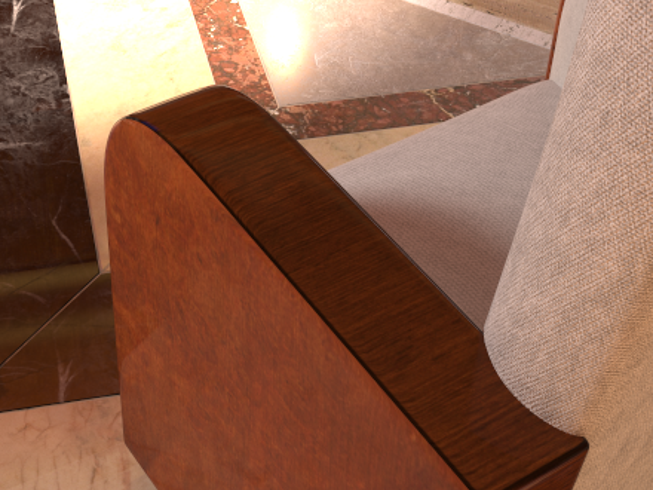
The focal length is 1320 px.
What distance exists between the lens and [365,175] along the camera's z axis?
148 cm

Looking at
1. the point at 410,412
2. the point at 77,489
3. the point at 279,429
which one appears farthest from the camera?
the point at 77,489

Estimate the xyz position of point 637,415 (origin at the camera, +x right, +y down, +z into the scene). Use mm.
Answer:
(226, 122, 990)

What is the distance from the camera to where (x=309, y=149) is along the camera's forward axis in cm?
211

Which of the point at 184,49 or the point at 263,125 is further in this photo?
the point at 184,49

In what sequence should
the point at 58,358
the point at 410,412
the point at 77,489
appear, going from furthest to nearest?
the point at 58,358
the point at 77,489
the point at 410,412

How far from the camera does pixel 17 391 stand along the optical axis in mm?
1709

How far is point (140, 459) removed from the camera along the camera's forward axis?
1.56 meters

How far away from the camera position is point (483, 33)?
237 centimetres

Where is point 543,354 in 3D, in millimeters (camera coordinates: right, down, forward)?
(150, 75, 936)

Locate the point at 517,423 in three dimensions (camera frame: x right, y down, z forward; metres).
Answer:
(0.14, 0.13, 0.97)

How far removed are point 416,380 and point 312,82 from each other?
131 cm

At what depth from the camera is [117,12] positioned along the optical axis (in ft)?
7.80

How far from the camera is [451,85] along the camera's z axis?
2.25 m

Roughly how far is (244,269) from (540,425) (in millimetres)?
281

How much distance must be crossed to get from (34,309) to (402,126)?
69cm

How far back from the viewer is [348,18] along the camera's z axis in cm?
239

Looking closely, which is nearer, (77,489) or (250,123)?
(250,123)

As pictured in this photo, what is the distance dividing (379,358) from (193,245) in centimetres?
25

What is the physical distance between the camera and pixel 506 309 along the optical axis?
0.97 metres

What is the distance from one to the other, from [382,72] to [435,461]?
1.40m

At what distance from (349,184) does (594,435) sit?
0.56 m
